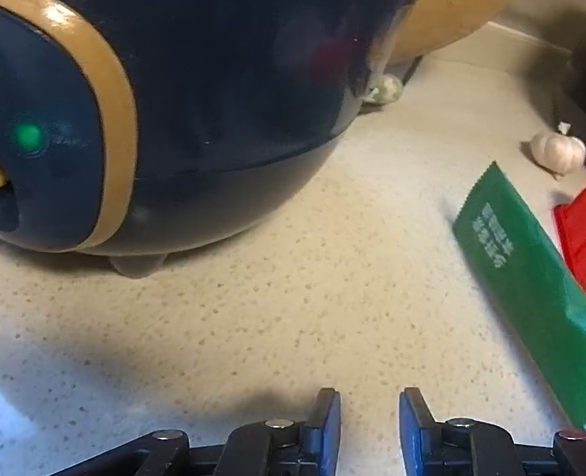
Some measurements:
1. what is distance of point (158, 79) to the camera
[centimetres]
I'd say 13.1 cm.
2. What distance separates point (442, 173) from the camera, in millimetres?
It's 381 mm away.
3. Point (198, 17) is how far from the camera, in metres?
That's 0.123 m.
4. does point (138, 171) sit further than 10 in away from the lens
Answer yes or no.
No.
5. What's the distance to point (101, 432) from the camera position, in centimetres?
18.3 cm.
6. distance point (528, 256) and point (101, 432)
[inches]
Roughly 8.9 in.
